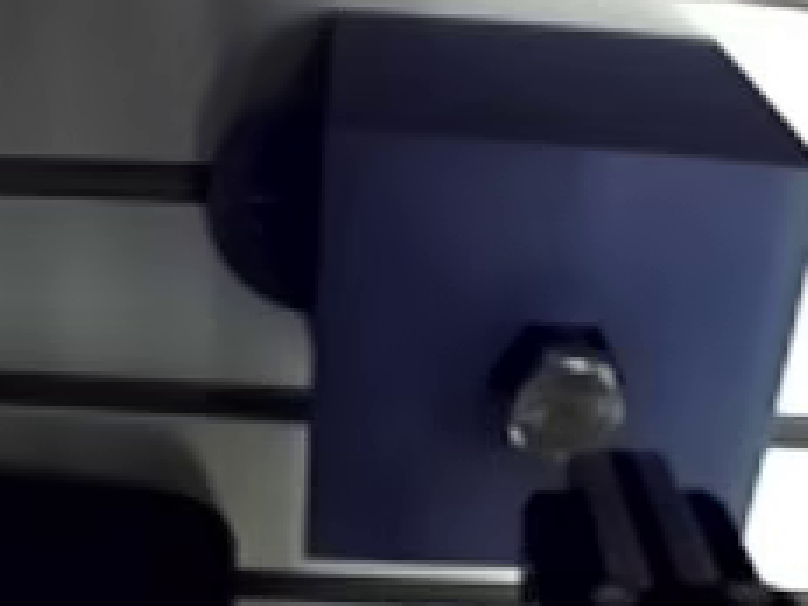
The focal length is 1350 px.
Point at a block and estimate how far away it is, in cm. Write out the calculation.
Location: (557, 264)
Edge pixels: (315, 284), (790, 307)
Apparent span = sqrt((790 - 315)^2 + (307 - 284)^2) = 476 px
Physical span: about 7.2 cm
Distance = focal length * physical span / apparent span = 1350 * 7.2 / 476 = 20.4 cm
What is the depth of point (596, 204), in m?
0.191
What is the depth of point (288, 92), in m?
0.253
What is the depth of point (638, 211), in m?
0.192
